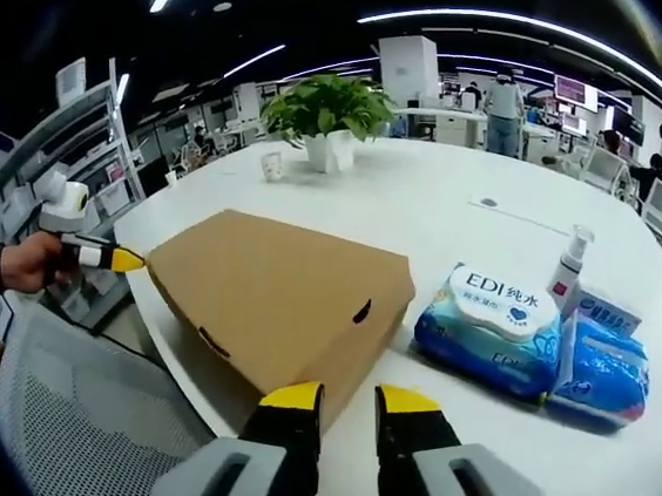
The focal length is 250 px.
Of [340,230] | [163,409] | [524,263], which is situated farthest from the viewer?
[340,230]

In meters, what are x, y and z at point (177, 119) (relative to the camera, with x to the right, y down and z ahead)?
(-3.919, -3.352, 4.794)

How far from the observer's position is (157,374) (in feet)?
0.720

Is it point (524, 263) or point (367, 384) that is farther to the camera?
point (524, 263)

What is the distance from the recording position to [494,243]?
340 mm

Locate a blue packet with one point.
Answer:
(601, 371)

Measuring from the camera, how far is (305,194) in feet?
1.996

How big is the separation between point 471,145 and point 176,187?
10.737 feet

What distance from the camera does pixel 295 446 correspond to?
0.181ft

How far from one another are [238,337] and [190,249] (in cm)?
15.6

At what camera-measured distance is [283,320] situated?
5.75 inches

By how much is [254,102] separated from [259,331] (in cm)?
700.4

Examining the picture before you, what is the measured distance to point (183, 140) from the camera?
5073 mm

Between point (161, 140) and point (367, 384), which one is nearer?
point (367, 384)

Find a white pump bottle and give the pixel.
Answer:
[568,265]

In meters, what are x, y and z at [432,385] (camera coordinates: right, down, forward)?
(0.091, 0.123, 0.185)

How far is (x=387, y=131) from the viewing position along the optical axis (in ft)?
12.085

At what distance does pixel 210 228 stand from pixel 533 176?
0.912 metres

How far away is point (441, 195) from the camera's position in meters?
0.510
